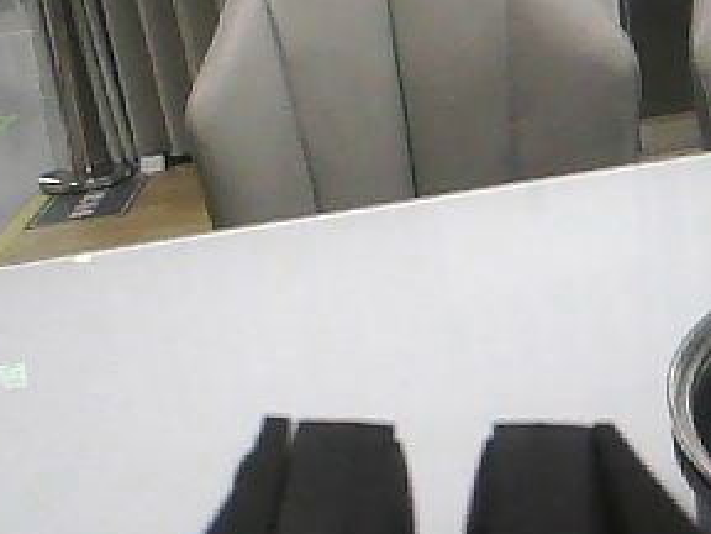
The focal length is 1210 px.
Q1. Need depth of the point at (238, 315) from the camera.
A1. 729 mm

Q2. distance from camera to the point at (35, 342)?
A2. 740 mm

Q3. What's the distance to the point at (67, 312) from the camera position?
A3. 776 mm

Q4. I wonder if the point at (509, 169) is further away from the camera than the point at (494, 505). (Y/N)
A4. Y

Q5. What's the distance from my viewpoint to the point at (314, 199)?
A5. 1301 mm

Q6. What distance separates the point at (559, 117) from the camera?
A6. 1255 mm

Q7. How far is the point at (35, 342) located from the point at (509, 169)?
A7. 683 mm

